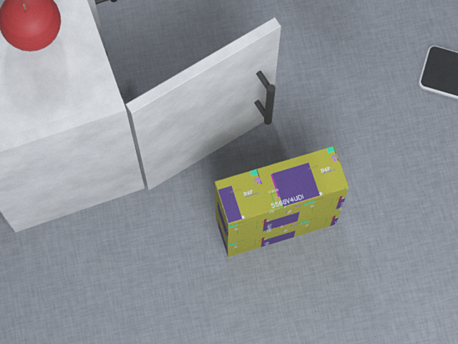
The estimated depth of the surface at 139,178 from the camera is 1.7 meters.
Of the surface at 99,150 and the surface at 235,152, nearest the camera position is the surface at 99,150.
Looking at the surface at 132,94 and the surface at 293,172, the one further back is the surface at 132,94.
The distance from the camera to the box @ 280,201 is 1.6 meters.
